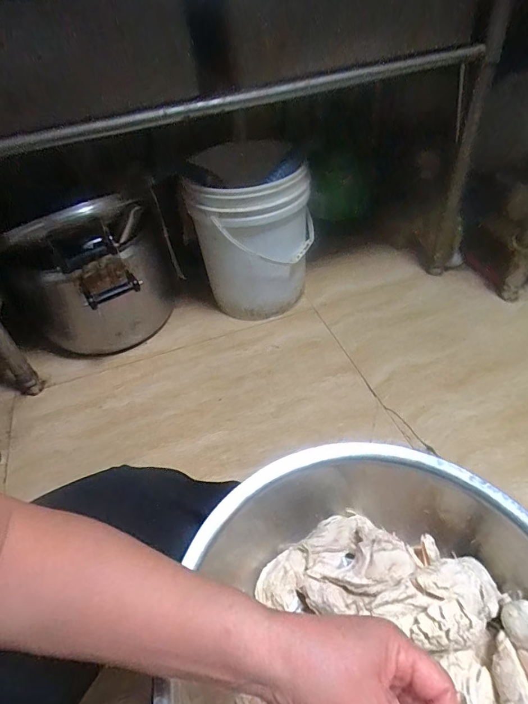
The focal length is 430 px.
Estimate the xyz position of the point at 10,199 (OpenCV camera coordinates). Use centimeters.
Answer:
(-49.9, -30.1, 84.4)

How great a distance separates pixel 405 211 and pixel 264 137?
0.519 m

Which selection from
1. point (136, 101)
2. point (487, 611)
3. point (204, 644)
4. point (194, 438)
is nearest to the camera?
point (204, 644)

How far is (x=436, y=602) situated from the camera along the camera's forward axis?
400 millimetres

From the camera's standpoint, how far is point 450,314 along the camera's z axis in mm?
1154

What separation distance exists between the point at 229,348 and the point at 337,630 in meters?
0.904

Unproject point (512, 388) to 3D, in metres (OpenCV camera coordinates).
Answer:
(0.556, 0.082, 0.959)

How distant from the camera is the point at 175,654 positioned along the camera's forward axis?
263 mm

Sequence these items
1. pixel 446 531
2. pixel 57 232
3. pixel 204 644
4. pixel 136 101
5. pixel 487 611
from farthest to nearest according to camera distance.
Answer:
pixel 57 232 → pixel 136 101 → pixel 446 531 → pixel 487 611 → pixel 204 644

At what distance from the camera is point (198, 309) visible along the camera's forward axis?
1274 millimetres

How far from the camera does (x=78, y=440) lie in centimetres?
97.1

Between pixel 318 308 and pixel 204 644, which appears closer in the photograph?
pixel 204 644

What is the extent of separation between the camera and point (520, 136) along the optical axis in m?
1.008

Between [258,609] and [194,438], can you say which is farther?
[194,438]

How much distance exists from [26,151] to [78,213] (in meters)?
0.129

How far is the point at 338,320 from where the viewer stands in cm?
117.7

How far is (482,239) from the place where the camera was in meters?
1.169

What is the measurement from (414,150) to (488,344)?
1.889 feet

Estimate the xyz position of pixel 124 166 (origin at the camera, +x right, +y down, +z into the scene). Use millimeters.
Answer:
(-290, -386, 892)

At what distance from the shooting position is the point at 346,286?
1286 millimetres

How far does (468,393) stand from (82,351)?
0.972 m

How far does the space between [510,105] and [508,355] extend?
57.3 centimetres

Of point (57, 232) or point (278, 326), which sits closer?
point (57, 232)
